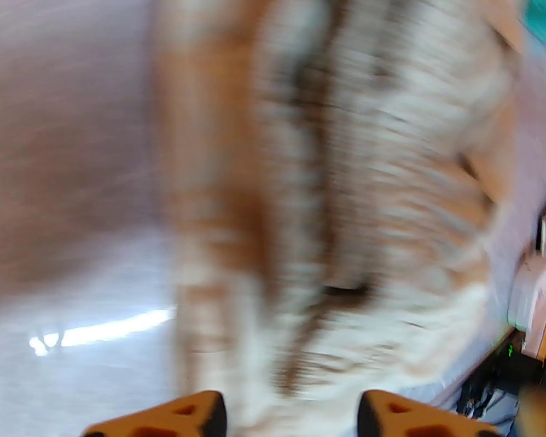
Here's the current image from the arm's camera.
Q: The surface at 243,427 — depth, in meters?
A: Maybe 0.153 m.
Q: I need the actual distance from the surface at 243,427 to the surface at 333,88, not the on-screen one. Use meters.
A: Roughly 0.151 m.
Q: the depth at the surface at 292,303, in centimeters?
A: I'd say 13.5 cm.
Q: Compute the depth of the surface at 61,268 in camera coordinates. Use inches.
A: The camera is 4.7 in from the surface at 61,268.
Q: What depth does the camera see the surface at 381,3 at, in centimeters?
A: Maybe 9.9 cm.
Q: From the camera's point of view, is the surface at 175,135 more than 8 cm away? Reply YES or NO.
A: YES
